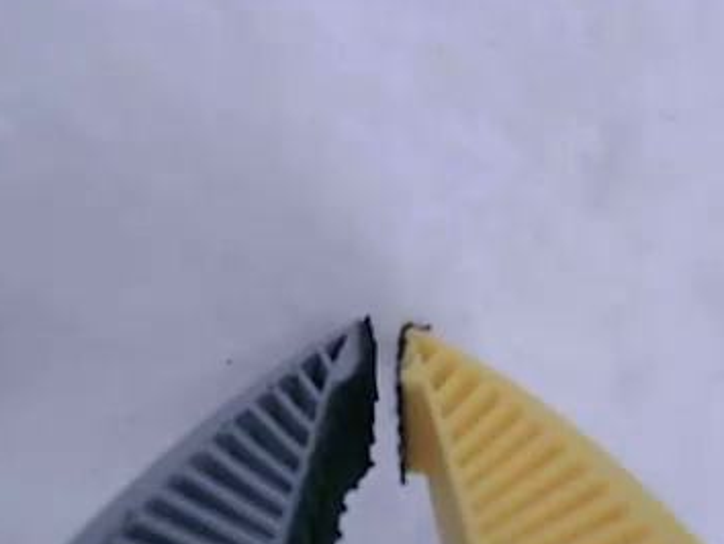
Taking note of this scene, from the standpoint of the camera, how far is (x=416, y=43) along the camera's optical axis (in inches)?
4.42

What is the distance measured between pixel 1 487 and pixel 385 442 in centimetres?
6.0

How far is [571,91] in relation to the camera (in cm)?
11.1

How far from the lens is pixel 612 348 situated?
0.123 m

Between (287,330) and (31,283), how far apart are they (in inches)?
1.42

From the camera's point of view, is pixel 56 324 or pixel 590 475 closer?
pixel 590 475

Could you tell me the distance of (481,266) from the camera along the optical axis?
0.122 m

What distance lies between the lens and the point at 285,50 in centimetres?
11.5

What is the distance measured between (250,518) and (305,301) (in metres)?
0.040

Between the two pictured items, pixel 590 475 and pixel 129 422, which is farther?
pixel 129 422

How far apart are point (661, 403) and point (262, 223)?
0.060 meters

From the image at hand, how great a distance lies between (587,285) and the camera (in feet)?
0.395

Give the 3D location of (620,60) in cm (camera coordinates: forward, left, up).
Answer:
(10.9, -3.1, 2.6)

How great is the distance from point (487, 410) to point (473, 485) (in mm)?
13

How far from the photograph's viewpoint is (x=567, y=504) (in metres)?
0.095

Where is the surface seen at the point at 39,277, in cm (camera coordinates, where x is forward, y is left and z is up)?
(13.3, 4.4, 0.0)

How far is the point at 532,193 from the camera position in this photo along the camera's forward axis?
117 millimetres

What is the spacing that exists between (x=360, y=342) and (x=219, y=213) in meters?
0.025

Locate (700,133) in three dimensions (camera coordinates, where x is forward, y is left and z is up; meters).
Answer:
(0.111, -0.042, 0.017)

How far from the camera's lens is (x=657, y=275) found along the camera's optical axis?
0.389ft
